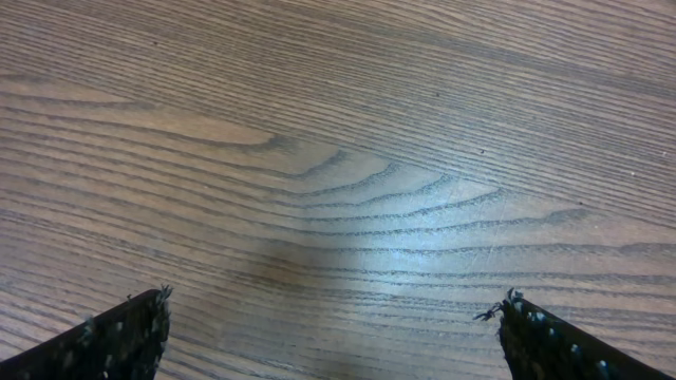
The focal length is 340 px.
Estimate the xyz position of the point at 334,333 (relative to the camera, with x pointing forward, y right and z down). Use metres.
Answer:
(0.179, -0.003, 0.074)

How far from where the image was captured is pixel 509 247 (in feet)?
0.620

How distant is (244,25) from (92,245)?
0.159 meters

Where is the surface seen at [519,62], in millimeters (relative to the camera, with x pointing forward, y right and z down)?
(214, 113, -81)

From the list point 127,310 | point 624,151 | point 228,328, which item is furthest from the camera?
point 624,151

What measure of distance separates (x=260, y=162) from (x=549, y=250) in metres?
0.170

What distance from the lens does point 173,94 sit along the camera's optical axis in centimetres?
20.9

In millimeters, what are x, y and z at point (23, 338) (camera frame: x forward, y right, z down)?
(178, -165, 77)

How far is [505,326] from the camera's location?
0.310 ft

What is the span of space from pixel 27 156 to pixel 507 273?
11.14 inches

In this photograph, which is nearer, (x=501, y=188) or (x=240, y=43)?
(x=501, y=188)

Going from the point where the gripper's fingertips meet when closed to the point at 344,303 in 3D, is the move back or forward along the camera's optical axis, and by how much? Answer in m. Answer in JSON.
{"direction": "forward", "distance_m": 0.087}

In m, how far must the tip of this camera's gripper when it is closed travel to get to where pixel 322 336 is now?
0.094

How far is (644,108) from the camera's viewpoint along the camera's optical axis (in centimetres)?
20.8

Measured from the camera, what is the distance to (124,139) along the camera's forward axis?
20.2cm

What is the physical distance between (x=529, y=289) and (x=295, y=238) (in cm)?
13.0

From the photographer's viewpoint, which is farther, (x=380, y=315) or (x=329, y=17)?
(x=329, y=17)

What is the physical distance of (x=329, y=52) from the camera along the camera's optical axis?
216 mm

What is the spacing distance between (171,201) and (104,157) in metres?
0.050

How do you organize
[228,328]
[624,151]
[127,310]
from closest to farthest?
[127,310], [228,328], [624,151]

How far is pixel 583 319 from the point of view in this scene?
0.180 m

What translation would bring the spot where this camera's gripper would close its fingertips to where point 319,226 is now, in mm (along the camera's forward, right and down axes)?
(96, -10, -14)

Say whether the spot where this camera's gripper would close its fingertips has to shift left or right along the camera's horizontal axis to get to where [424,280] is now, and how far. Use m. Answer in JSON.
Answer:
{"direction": "right", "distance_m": 0.047}

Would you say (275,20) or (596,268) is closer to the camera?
(596,268)

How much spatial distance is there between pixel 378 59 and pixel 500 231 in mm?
126

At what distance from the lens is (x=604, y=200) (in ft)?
0.639

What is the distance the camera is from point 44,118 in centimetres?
20.5
